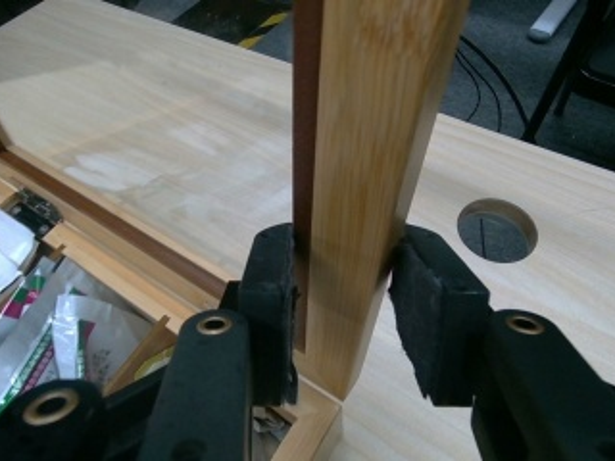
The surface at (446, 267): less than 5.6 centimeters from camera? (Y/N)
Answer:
N
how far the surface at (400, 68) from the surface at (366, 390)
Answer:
Roughly 19.8 centimeters
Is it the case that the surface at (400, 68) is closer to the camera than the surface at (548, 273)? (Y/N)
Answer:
Y
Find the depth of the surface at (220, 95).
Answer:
Roughly 36.7 centimeters
